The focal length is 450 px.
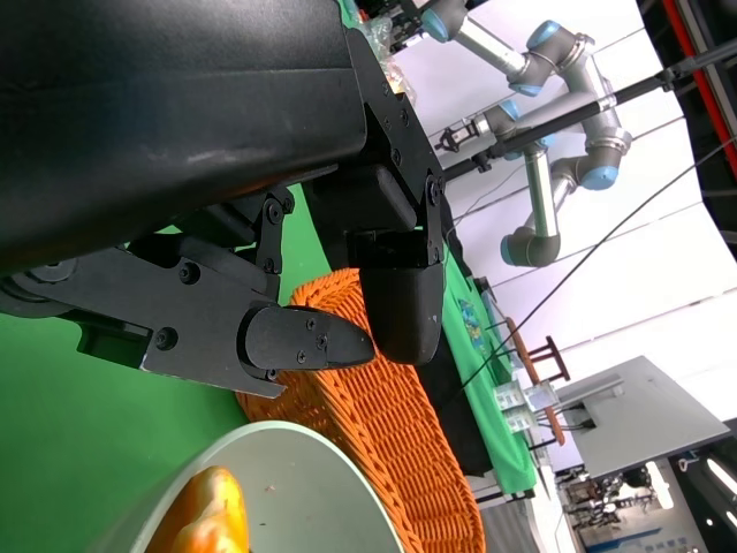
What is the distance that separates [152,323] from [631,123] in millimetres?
1992

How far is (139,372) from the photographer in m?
0.26

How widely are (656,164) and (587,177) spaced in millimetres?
402

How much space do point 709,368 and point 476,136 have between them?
1.41 metres

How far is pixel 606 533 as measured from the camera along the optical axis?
4629 millimetres

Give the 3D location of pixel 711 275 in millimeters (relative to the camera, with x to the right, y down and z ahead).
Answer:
(1330, -6, 1765)

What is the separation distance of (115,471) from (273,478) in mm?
78

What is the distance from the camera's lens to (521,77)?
1.50 m

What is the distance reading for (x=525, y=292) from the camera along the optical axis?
6.336 feet

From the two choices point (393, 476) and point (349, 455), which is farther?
point (393, 476)

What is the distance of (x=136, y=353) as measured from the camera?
0.313 ft

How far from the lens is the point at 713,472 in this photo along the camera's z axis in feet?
14.87

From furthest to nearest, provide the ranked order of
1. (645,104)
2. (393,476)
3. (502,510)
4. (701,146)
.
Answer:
(701,146) > (645,104) > (502,510) > (393,476)

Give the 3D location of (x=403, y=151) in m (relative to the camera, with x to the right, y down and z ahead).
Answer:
(0.008, -0.036, 0.129)

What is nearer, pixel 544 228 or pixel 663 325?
pixel 544 228

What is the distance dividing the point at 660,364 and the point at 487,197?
3.257 ft

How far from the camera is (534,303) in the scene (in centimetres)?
193.5

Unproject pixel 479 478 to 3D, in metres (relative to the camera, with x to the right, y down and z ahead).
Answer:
(0.221, 0.428, 0.953)

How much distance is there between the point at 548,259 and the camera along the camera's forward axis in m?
1.46

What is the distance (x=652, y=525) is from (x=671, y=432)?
14.865 feet

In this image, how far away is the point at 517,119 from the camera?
1397 millimetres

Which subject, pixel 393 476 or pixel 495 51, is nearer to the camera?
pixel 393 476

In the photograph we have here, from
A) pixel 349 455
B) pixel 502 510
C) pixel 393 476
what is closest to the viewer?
pixel 349 455
